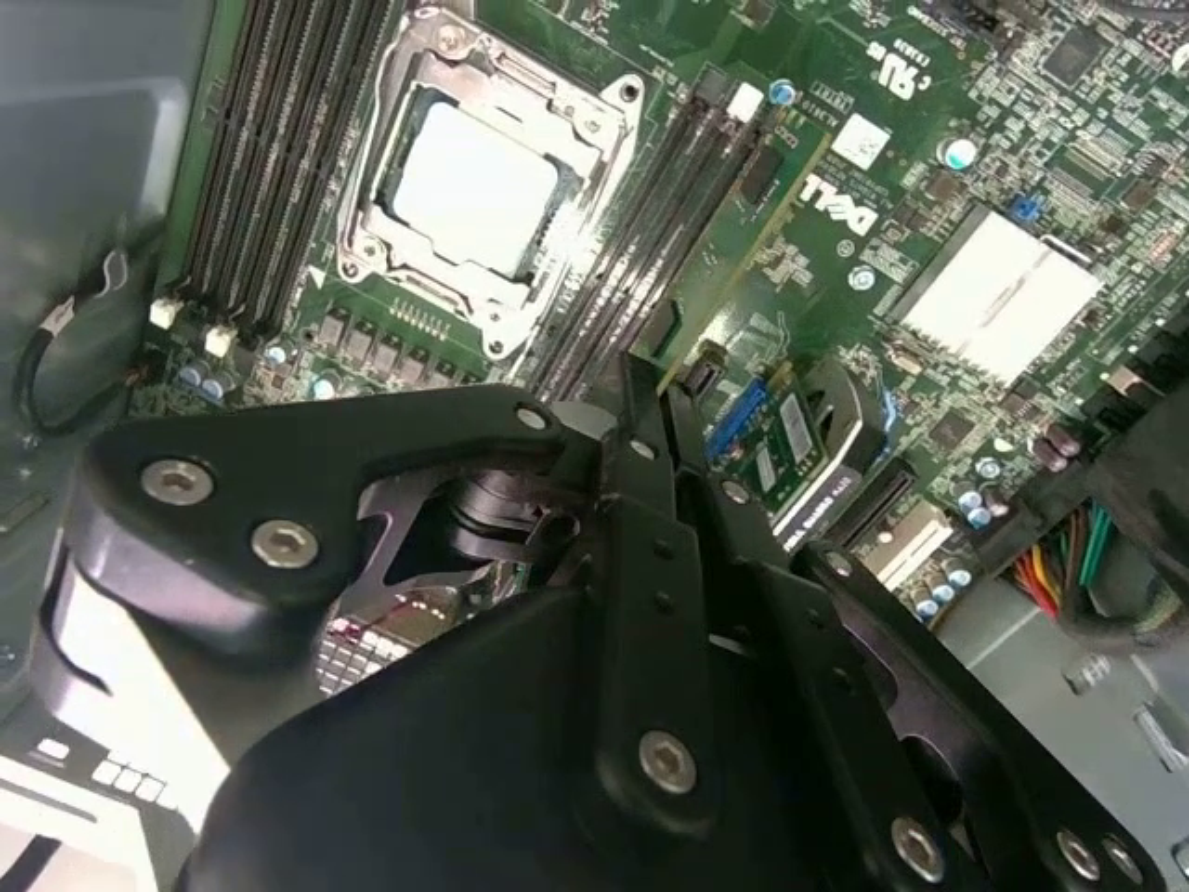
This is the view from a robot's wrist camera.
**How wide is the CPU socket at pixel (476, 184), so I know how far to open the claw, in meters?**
I'd estimate 0.08 m.

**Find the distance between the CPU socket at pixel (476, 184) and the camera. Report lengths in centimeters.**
Somewhere near 23 cm.

